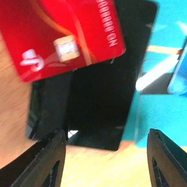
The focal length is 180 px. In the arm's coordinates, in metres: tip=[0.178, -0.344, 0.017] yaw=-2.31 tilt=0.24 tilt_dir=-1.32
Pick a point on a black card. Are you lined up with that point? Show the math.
Black card: pixel (102, 105)
Where the gripper would land: (105, 132)
Error right in the image ≈ -0.001 m
Error up in the image ≈ 0.017 m
Image right, in the arm's axes = (cos(yaw), sin(yaw)) = (cos(-2.31), sin(-2.31)) = (-0.674, -0.739)
Image up, in the arm's axes = (-sin(yaw), cos(yaw)) = (0.739, -0.674)
Move = error right * image right + error up * image up = -0.001 * (-0.674, -0.739) + 0.017 * (0.739, -0.674) = (0.013, -0.011) m
Goal = tip + move = (0.178, -0.344) + (0.013, -0.011) = (0.191, -0.355) m
Length of the move = sqrt(0.013^2 + (-0.011)^2) = 0.017 m
Lined up (within 0.02 m)? 0.017 < 0.02, so yes
